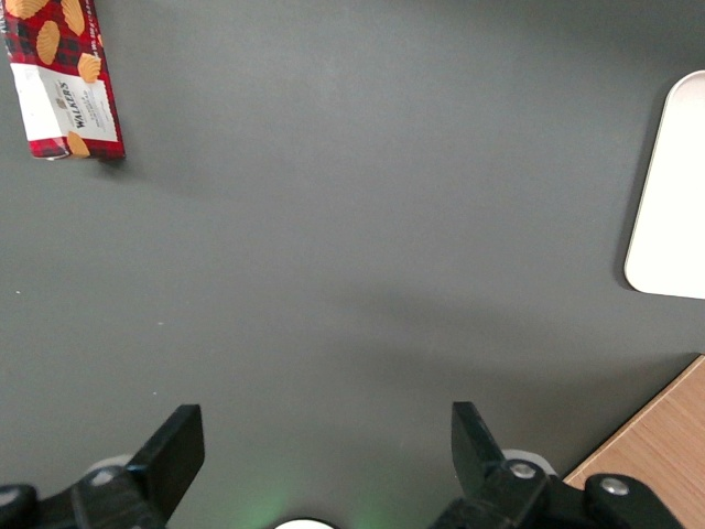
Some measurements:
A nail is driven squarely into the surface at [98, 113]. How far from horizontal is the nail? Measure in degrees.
7
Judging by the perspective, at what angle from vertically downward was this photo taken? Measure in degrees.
13
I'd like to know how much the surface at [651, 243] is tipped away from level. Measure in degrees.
0
